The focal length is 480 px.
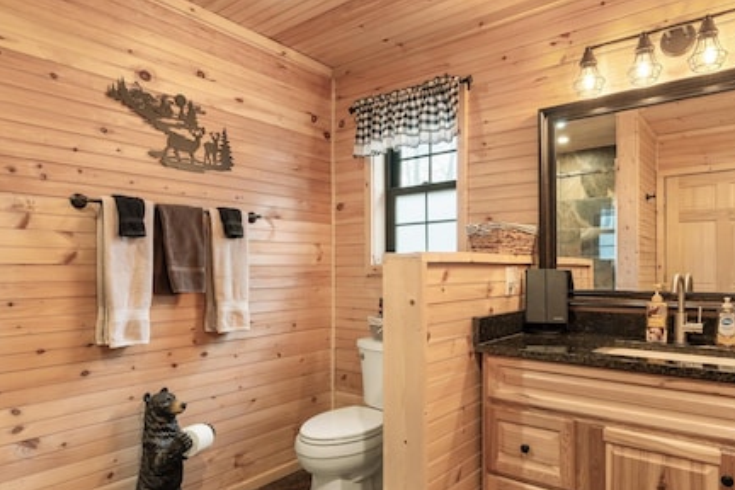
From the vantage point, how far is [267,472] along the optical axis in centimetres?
275

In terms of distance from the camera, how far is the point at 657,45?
2.03 m

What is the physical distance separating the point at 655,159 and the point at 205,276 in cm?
217

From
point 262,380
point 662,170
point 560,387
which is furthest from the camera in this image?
point 262,380

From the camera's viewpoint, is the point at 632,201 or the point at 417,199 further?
the point at 417,199

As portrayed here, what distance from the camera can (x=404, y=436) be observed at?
1.66m

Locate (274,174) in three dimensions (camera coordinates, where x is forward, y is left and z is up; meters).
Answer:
(2.91, 0.53, 0.41)

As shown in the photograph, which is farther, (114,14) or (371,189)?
(371,189)

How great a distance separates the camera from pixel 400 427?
1674 millimetres

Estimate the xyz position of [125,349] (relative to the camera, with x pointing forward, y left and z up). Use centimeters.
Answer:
(223, 108, -48)

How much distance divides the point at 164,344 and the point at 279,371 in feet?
2.38

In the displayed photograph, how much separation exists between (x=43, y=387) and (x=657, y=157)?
272 cm

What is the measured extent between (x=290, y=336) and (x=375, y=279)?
24.6 inches

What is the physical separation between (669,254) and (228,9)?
244cm

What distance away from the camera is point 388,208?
3.15 m

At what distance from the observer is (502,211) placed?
249 centimetres

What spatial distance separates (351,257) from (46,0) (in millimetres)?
1902

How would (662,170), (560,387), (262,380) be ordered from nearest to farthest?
(560,387)
(662,170)
(262,380)

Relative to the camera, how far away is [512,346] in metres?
1.84

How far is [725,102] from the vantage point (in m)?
1.84

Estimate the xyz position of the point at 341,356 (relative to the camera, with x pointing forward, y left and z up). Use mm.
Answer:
(3152, 165, -744)

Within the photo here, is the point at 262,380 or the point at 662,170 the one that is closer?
the point at 662,170

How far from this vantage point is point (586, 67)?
2159 mm
